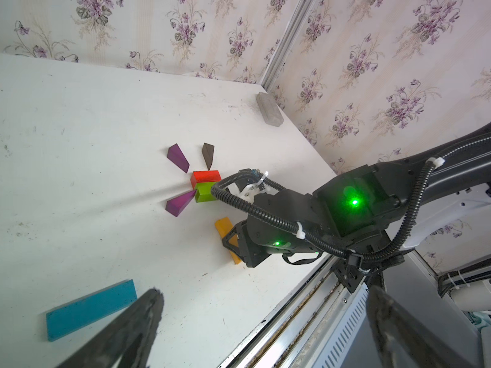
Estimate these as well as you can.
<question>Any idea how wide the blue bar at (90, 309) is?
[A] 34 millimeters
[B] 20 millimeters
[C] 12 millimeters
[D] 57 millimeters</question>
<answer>[A] 34 millimeters</answer>
